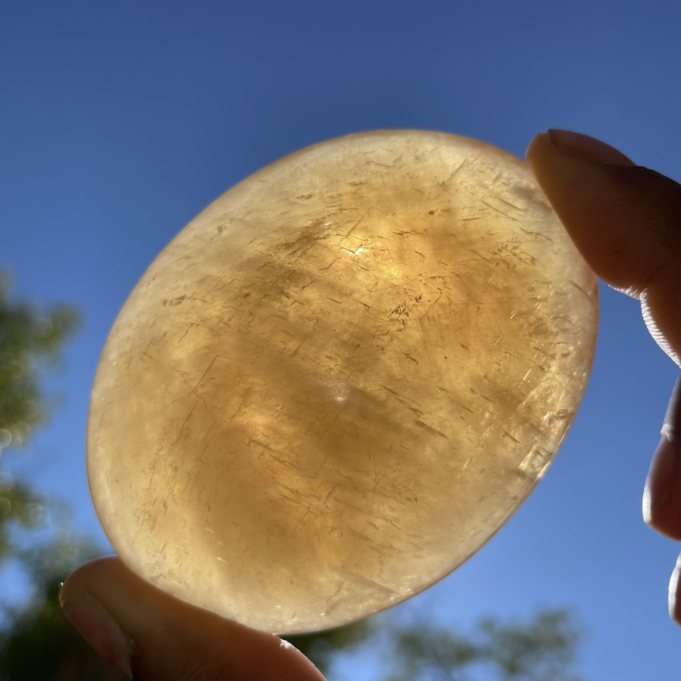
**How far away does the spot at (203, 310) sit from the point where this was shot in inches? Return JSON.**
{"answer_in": 4.3}

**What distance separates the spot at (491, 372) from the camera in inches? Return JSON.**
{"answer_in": 4.3}

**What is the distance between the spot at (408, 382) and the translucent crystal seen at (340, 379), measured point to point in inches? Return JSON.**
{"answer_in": 0.3}

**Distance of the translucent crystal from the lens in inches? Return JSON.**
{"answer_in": 4.2}

